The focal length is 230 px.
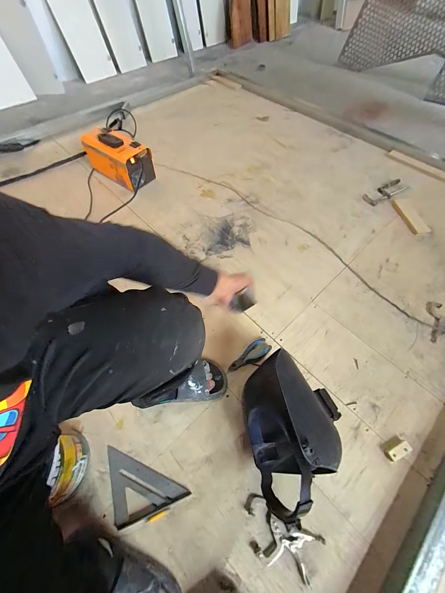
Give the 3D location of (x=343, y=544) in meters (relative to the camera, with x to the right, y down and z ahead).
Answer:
(0.277, 0.570, 0.539)

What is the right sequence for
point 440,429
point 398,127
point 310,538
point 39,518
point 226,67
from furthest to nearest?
point 226,67 > point 398,127 > point 440,429 > point 310,538 > point 39,518

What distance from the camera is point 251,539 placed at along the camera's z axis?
1.786 ft

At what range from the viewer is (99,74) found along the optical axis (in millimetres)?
2023

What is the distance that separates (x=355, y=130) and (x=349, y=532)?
69.50 inches

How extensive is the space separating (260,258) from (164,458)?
74.8 cm

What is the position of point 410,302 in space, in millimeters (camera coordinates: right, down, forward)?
(674, 20, 839)

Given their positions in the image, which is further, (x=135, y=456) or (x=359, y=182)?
(x=359, y=182)

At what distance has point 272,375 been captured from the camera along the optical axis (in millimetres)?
712

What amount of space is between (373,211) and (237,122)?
1026 millimetres

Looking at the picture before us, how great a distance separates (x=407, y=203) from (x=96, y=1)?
256.2cm

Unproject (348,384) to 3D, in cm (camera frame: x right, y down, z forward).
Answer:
(38.5, 26.7, 71.4)

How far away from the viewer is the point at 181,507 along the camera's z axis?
56.6 cm

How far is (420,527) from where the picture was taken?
53.4cm

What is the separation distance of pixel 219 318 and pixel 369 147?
1.262 metres

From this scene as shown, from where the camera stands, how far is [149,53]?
195.2 centimetres

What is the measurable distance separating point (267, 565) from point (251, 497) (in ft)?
0.383

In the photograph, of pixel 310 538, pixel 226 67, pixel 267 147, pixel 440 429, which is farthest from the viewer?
pixel 226 67

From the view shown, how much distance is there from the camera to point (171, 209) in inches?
43.24

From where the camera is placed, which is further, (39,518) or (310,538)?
(310,538)

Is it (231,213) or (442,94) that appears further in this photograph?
(442,94)

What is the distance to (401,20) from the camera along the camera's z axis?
5.254ft

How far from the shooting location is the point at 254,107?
4.994 feet
